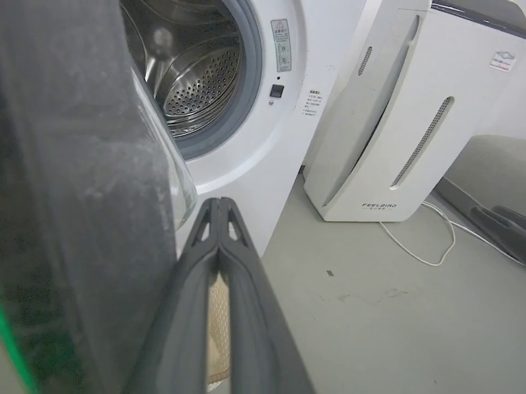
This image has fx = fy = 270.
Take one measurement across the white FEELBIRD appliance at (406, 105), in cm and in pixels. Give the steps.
Real span ~ 40.6 cm
Endpoints: (350, 78), (470, 136)
Span in the image = sqrt((470 - 350)**2 + (136 - 78)**2) = 133 px
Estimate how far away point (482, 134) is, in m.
1.074
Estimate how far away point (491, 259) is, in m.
0.967
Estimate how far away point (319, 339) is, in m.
0.625
